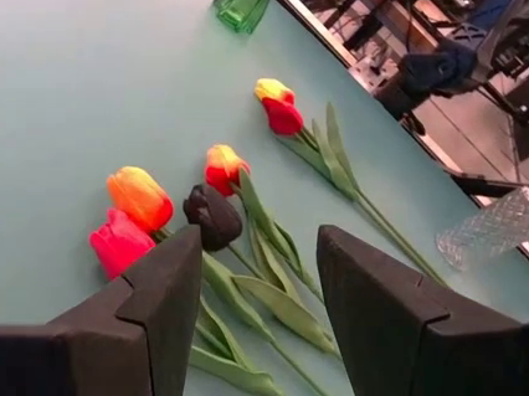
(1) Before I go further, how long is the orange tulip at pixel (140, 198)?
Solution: About 4.3 centimeters.
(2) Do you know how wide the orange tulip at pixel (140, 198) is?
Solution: About 2.7 centimeters.
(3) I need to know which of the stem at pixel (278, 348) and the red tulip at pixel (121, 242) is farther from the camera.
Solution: The stem.
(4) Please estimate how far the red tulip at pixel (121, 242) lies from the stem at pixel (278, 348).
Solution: About 13.1 centimeters.
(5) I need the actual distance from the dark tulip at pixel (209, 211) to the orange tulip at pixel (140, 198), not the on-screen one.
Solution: About 4.9 centimeters.
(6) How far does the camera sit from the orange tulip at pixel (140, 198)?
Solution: About 24.3 centimeters.
